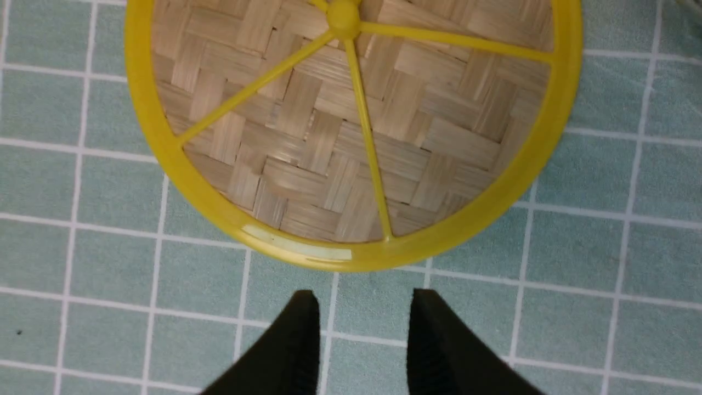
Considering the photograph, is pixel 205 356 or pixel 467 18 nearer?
pixel 467 18

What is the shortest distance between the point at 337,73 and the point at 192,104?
71 millimetres

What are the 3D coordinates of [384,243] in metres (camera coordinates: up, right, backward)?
(-0.019, 0.015, -0.233)

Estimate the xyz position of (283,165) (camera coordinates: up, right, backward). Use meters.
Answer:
(0.018, -0.032, -0.229)

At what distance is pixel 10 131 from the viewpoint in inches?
10.28

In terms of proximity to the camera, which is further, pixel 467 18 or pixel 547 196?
pixel 547 196

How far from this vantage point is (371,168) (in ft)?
0.74

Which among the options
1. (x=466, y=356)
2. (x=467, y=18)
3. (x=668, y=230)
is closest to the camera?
(x=466, y=356)

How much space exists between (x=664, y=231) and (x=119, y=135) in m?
0.28

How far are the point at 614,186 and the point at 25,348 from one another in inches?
12.44

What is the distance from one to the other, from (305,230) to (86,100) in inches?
5.31

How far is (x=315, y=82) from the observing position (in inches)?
8.68

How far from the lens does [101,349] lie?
263 millimetres

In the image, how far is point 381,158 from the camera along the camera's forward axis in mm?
224

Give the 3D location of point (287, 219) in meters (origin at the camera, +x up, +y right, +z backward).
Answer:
(-0.008, -0.031, -0.236)

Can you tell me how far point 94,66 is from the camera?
258 millimetres

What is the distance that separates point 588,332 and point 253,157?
7.36 inches

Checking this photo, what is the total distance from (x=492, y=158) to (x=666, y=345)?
131mm

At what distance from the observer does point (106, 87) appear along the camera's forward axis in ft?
0.84

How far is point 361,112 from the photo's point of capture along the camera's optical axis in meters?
0.22

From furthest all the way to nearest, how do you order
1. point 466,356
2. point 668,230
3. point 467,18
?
point 668,230
point 467,18
point 466,356

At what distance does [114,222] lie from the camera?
0.853 ft

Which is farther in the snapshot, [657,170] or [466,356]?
[657,170]
